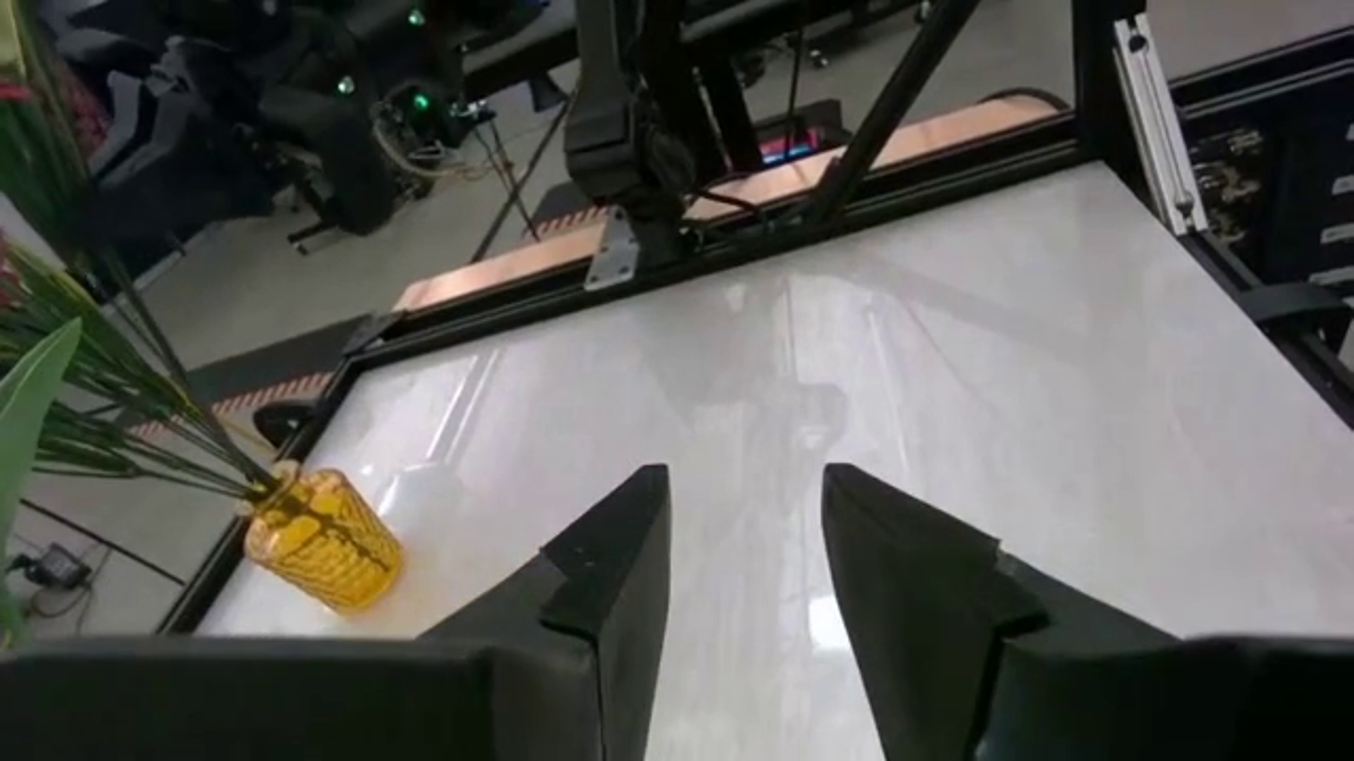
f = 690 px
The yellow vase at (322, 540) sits 44 centimetres from the camera.
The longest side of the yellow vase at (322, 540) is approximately 10 centimetres.
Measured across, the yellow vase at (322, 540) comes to 7 centimetres.
